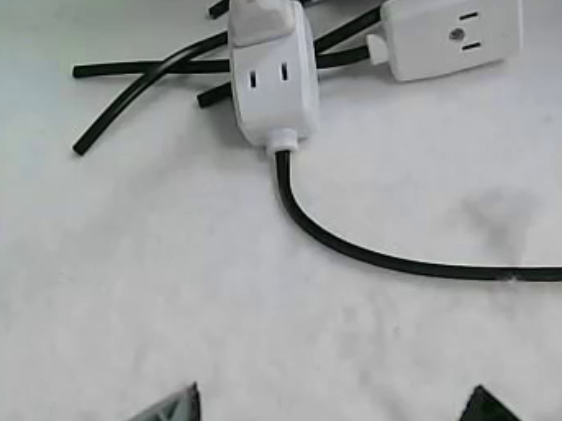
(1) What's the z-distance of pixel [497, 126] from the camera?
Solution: 276 millimeters
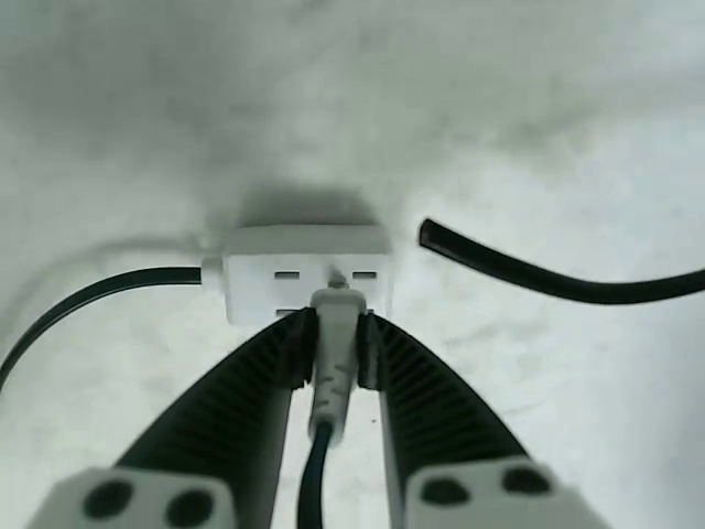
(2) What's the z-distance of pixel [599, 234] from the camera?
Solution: 158 millimeters
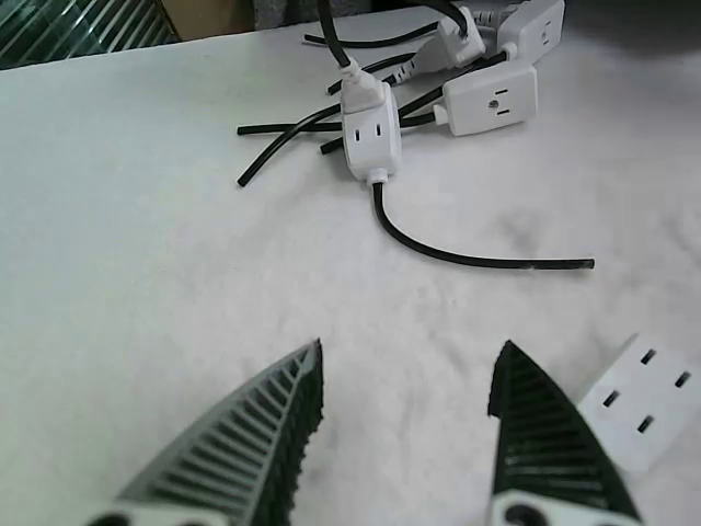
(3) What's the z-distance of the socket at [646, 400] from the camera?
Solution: 173 millimeters
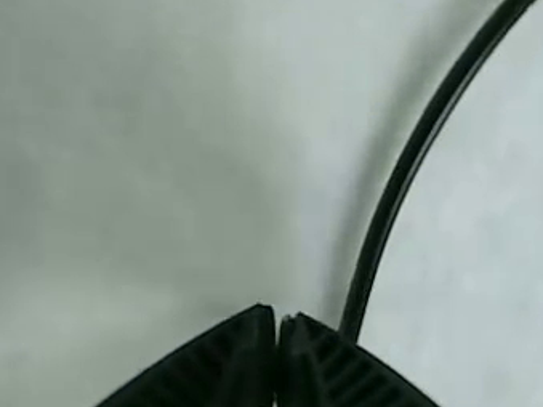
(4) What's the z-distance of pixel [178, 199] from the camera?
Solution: 128 millimeters
